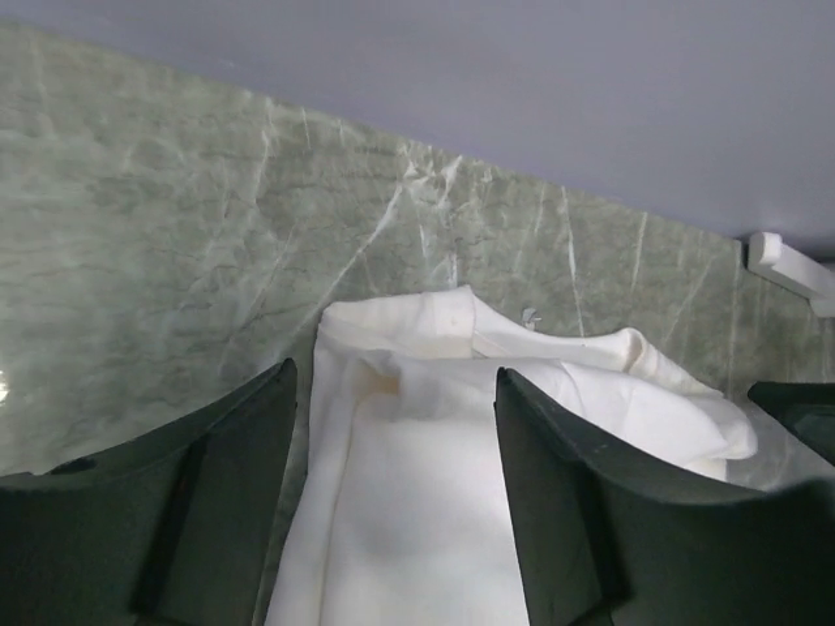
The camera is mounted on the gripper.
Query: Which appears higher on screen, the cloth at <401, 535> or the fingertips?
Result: the fingertips
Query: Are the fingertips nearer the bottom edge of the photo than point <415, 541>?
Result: no
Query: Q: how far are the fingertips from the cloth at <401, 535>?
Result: 0.093 m
